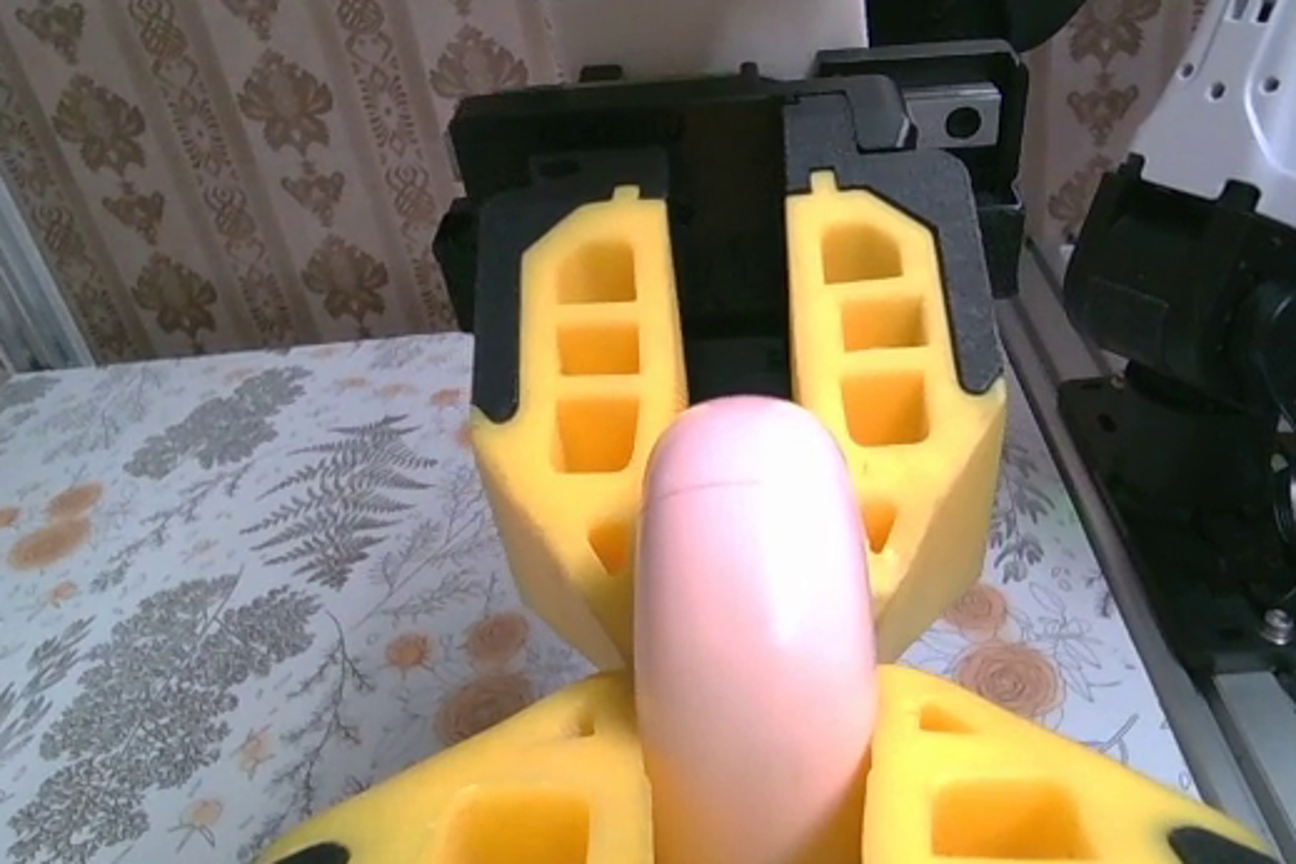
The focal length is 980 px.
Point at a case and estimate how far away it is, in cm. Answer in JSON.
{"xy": [755, 645], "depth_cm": 7.2}
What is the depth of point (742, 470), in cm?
8.0
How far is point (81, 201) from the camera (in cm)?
72.3
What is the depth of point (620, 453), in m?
0.123
